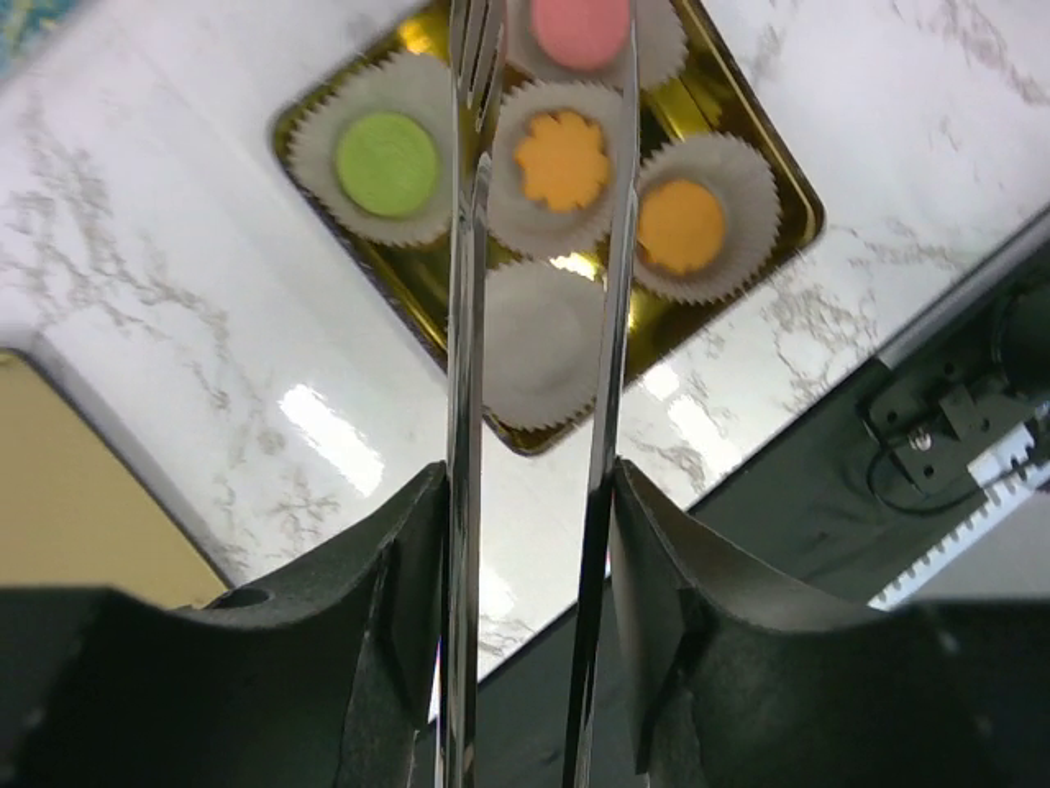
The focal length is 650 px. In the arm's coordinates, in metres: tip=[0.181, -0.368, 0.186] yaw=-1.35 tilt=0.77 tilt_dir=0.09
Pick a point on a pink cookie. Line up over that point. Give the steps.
Pink cookie: pixel (581, 33)
Where the gripper would land: (490, 401)
Offset right in the image ≈ 0.042 m
Offset up in the image ≈ 0.162 m
Image right, in the arm's axes = (cos(yaw), sin(yaw)) = (cos(-1.35), sin(-1.35)) = (0.219, -0.976)
Image up, in the arm's axes = (-sin(yaw), cos(yaw)) = (0.976, 0.219)
Move = offset right × image right + offset up × image up = 0.042 × (0.219, -0.976) + 0.162 × (0.976, 0.219) = (0.167, -0.006) m
Goal = tip + move = (0.181, -0.368) + (0.167, -0.006) = (0.348, -0.374) m
Distance to move = √(0.167² + (-0.006)²) = 0.167 m
Lined up before moving (within 0.02 m)? 0.167 ≥ 0.02, so no
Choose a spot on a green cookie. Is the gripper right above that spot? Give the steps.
Green cookie: pixel (384, 155)
Where the gripper would land: (490, 401)
Offset right in the image ≈ -0.045 m
Offset up in the image ≈ 0.107 m
Image right, in the arm's axes = (cos(yaw), sin(yaw)) = (cos(-1.35), sin(-1.35)) = (0.219, -0.976)
Image up, in the arm's axes = (-sin(yaw), cos(yaw)) = (0.976, 0.219)
Move = offset right × image right + offset up × image up = -0.045 × (0.219, -0.976) + 0.107 × (0.976, 0.219) = (0.095, 0.067) m
Goal = tip + move = (0.181, -0.368) + (0.095, 0.067) = (0.276, -0.301) m
Distance to move = √(0.095² + 0.067²) = 0.116 m
Lined up (within 0.02 m)? 0.116 ≥ 0.02, so no
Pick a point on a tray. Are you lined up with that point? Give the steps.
Tray: pixel (709, 97)
Where the gripper would land: (490, 401)
Offset right in the image ≈ 0.096 m
Offset up in the image ≈ 0.131 m
Image right, in the arm's axes = (cos(yaw), sin(yaw)) = (cos(-1.35), sin(-1.35)) = (0.219, -0.976)
Image up, in the arm's axes = (-sin(yaw), cos(yaw)) = (0.976, 0.219)
Move = offset right × image right + offset up × image up = 0.096 × (0.219, -0.976) + 0.131 × (0.976, 0.219) = (0.149, -0.065) m
Goal = tip + move = (0.181, -0.368) + (0.149, -0.065) = (0.330, -0.433) m
Distance to move = √(0.149² + (-0.065)²) = 0.163 m
Lined up (within 0.02 m)? 0.163 ≥ 0.02, so no
